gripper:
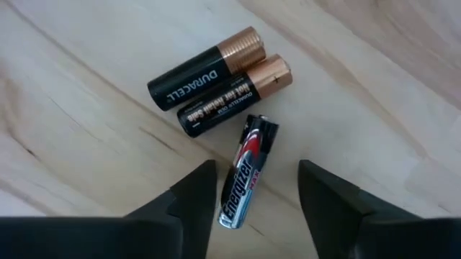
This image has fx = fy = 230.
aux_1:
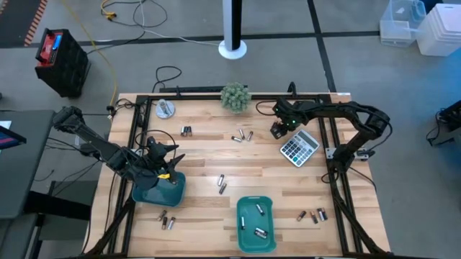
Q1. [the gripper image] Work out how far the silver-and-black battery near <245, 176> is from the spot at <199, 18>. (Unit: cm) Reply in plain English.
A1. The straight-line distance between the silver-and-black battery near <245, 176> and the spot at <199, 18> is 6.8 cm.

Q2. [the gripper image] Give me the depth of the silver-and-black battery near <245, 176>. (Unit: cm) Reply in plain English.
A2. The silver-and-black battery near <245, 176> has a depth from the camera of 9.6 cm.

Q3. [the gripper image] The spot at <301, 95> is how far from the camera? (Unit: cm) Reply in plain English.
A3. From where the picture was taken, the spot at <301, 95> is about 10.1 cm away.

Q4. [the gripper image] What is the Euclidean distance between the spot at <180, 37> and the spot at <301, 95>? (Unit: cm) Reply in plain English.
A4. A straight line from the spot at <180, 37> to the spot at <301, 95> would be 5.7 cm long.

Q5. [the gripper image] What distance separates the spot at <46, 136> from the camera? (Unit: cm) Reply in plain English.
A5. The range from the camera to the spot at <46, 136> is 10.2 cm.

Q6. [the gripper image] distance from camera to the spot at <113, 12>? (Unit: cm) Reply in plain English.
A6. Looking through the camera, the spot at <113, 12> is about 9.5 cm away.

